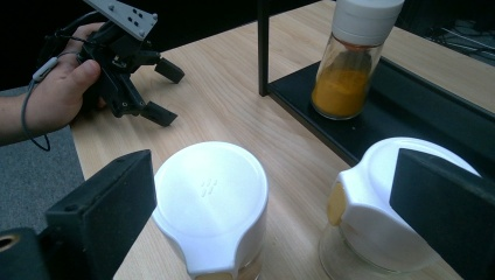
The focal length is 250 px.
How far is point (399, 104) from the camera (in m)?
0.334
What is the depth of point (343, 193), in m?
0.124
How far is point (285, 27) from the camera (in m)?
0.516
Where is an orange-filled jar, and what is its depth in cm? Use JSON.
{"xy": [364, 18], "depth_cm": 21.9}
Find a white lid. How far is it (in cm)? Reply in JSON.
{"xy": [210, 179], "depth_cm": 12.9}
